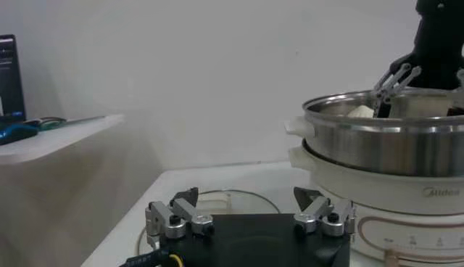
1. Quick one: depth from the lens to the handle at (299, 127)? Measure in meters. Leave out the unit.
0.393
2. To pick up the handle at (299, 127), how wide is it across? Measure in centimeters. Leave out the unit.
4.8
